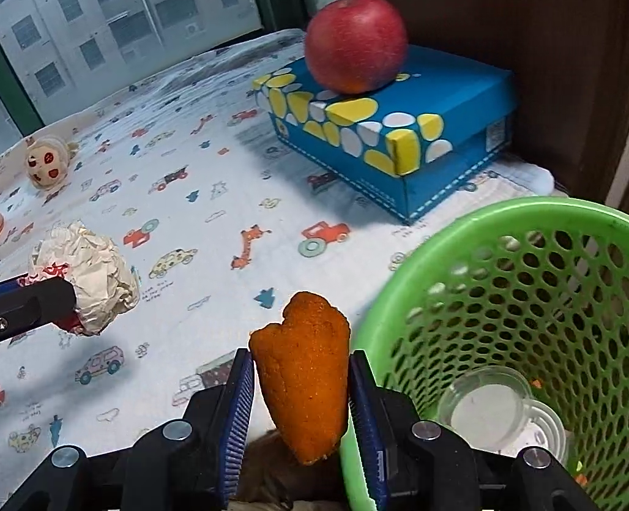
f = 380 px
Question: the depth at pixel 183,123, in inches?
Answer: approx. 21.3 inches

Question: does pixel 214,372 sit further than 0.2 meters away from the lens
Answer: yes

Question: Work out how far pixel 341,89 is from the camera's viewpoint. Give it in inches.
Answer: approx. 11.3 inches

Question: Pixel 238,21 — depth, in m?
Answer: approx. 0.753 meters

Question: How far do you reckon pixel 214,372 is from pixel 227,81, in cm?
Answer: approx. 56.0 centimeters

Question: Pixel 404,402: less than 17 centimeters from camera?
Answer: yes

